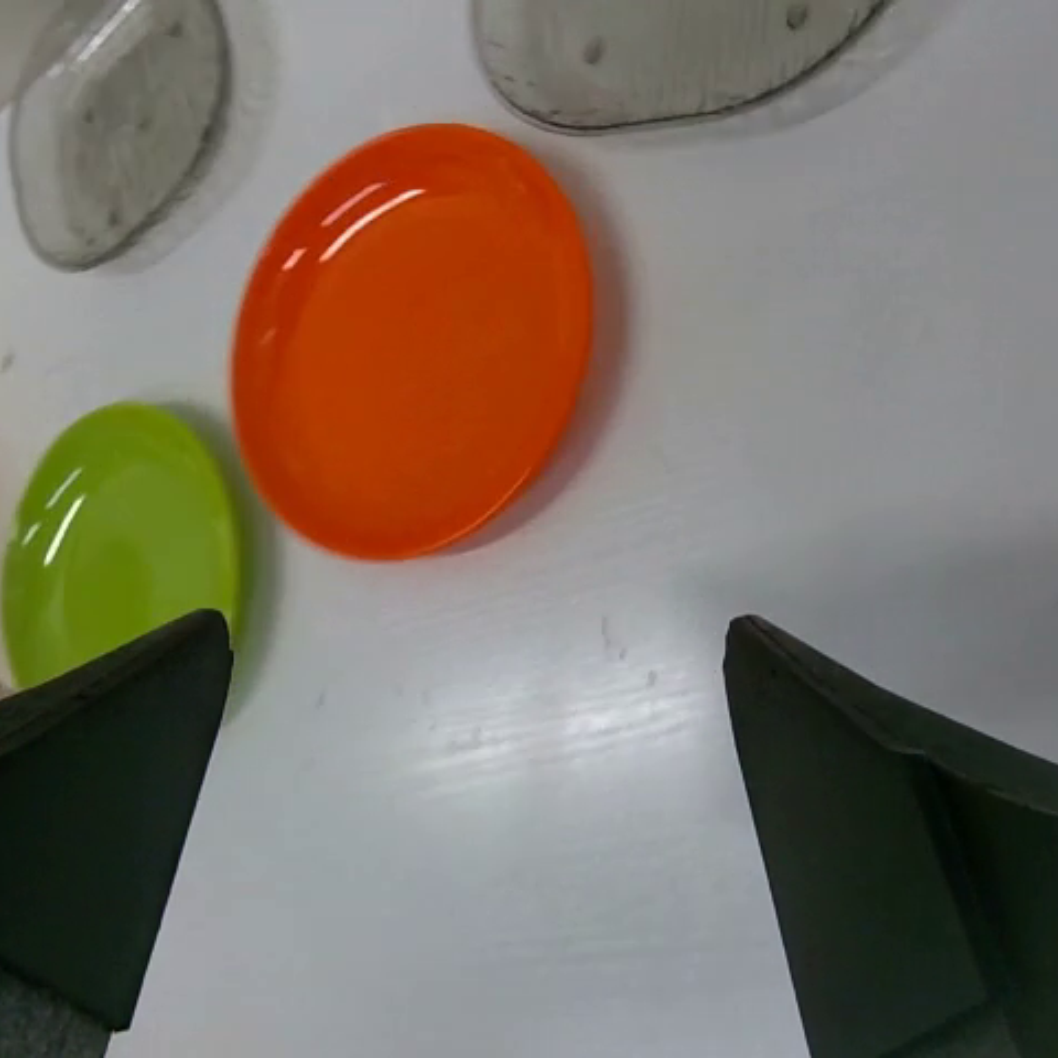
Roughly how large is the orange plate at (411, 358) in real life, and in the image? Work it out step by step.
Real size ≈ 15.0 cm
Edges: (342, 552), (483, 130)
Size in pixels = √((483 − 342)² + (552 − 130)²) = 445 px
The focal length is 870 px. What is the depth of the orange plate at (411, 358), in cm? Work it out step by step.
Depth = focal length × real size / size in pixels = 870 × 15.0 / 445 = 29.3 cm
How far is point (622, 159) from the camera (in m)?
0.276
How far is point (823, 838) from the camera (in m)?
0.103
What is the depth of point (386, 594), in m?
0.305
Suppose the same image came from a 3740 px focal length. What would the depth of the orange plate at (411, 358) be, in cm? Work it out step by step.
Depth = focal length × real size / size in pixels = 3740 × 15.0 / 445 = 126.1 cm
